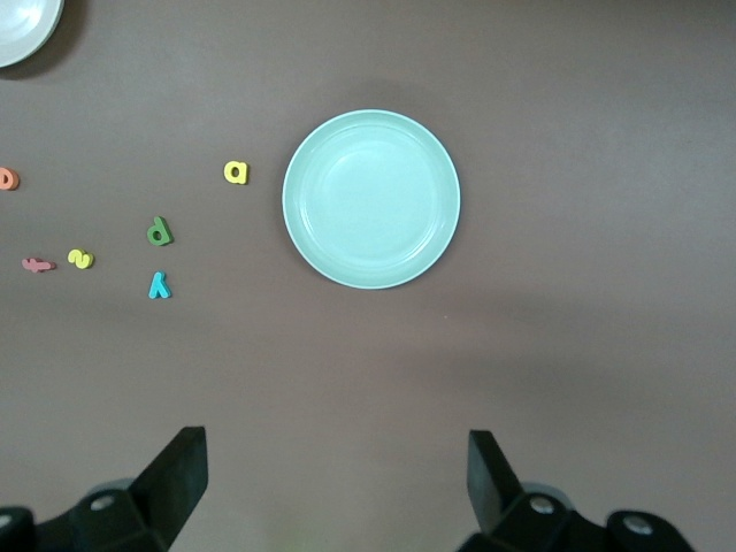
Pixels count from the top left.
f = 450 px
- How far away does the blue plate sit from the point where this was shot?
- around 20.1 inches
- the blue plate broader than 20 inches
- no
